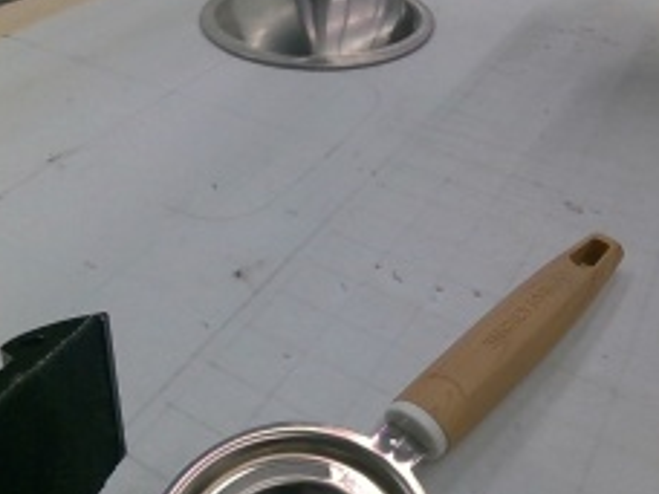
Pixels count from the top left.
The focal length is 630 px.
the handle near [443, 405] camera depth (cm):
17.4
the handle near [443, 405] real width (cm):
2.1
